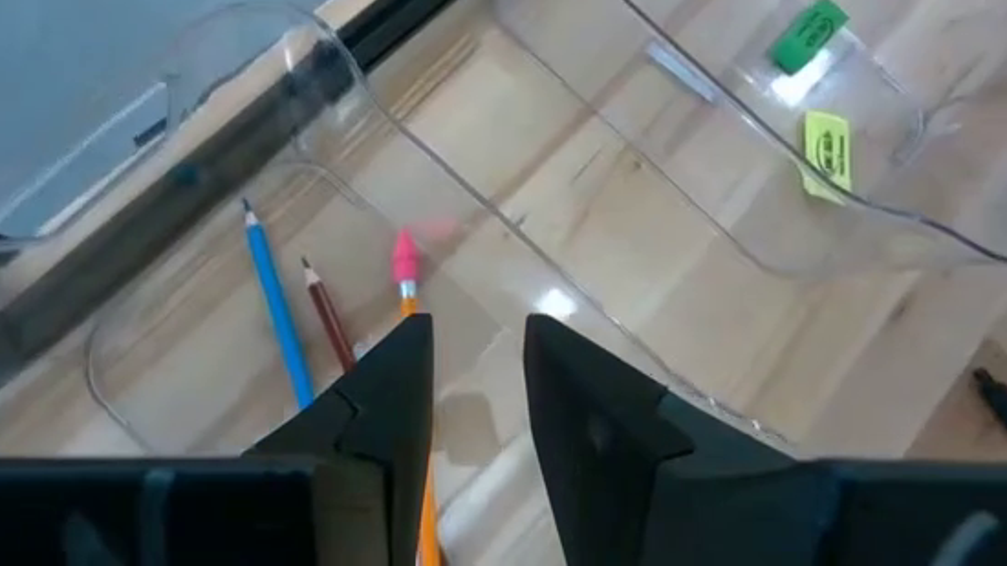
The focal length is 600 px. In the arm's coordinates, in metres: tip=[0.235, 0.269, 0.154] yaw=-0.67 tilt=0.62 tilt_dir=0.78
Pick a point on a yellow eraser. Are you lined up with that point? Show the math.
Yellow eraser: at (826, 127)
Where the gripper would land if lowered vertically: (429, 381)
Error right in the image: about 0.219 m
Error up in the image: about 0.135 m
Image right, in the arm's axes = (cos(yaw), sin(yaw)) = (cos(-0.67), sin(-0.67)) = (0.784, -0.621)
Image up, in the arm's axes = (-sin(yaw), cos(yaw)) = (0.621, 0.784)
Move = error right * image right + error up * image up = 0.219 * (0.784, -0.621) + 0.135 * (0.621, 0.784) = (0.256, -0.030) m
Target = tip + move = (0.235, 0.269) + (0.256, -0.030) = (0.491, 0.239) m
Length of the move = sqrt(0.256^2 + (-0.030)^2) = 0.258 m
Lined up (within 0.02 m)? 0.258 >= 0.02, so no
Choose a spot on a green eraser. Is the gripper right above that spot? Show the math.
Green eraser: at (819, 22)
Where the gripper would land if lowered vertically: (429, 381)
Error right in the image: about 0.220 m
Error up in the image: about 0.194 m
Image right, in the arm's axes = (cos(yaw), sin(yaw)) = (cos(-0.67), sin(-0.67)) = (0.784, -0.621)
Image up, in the arm's axes = (-sin(yaw), cos(yaw)) = (0.621, 0.784)
Move = error right * image right + error up * image up = 0.220 * (0.784, -0.621) + 0.194 * (0.621, 0.784) = (0.293, 0.015) m
Target = tip + move = (0.235, 0.269) + (0.293, 0.015) = (0.528, 0.284) m
Length of the move = sqrt(0.293^2 + 0.015^2) = 0.293 m
Lined up (within 0.02 m)? 0.293 >= 0.02, so no
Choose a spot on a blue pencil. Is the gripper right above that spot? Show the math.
Blue pencil: at (257, 237)
Where the gripper would land if lowered vertically: (429, 381)
Error right in the image: about -0.079 m
Error up in the image: about 0.065 m
Image right, in the arm's axes = (cos(yaw), sin(yaw)) = (cos(-0.67), sin(-0.67)) = (0.784, -0.621)
Image up, in the arm's axes = (-sin(yaw), cos(yaw)) = (0.621, 0.784)
Move = error right * image right + error up * image up = -0.079 * (0.784, -0.621) + 0.065 * (0.621, 0.784) = (-0.022, 0.100) m
Target = tip + move = (0.235, 0.269) + (-0.022, 0.100) = (0.213, 0.369) m
Length of the move = sqrt((-0.022)^2 + 0.100^2) = 0.102 m
Lined up (within 0.02 m)? 0.102 >= 0.02, so no
